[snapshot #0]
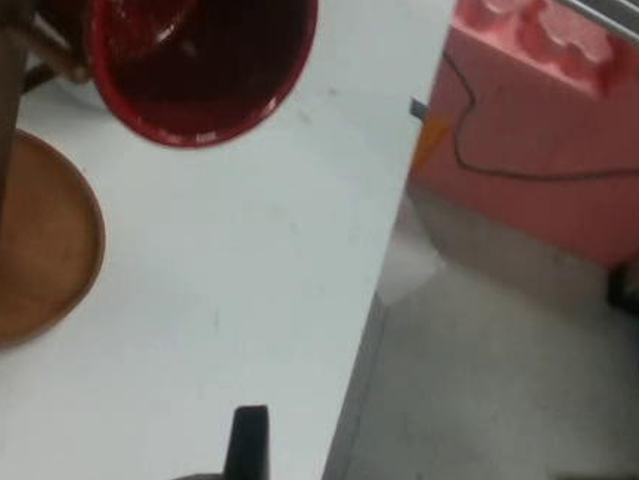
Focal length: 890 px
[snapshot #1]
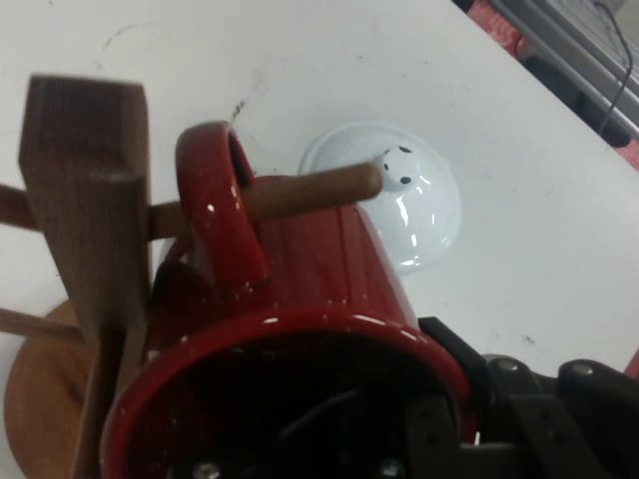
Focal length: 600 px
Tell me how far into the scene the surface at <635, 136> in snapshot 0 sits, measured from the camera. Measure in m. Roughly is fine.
1.3 m
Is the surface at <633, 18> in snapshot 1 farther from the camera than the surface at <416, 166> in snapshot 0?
No
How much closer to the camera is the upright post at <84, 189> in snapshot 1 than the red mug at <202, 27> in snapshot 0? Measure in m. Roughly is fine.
0.3 m
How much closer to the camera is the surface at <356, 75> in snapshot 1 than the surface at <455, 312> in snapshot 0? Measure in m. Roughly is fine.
0.8 m
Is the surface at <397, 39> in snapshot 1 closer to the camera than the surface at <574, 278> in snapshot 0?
Yes
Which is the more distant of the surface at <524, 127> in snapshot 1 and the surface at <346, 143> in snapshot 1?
The surface at <524, 127> in snapshot 1
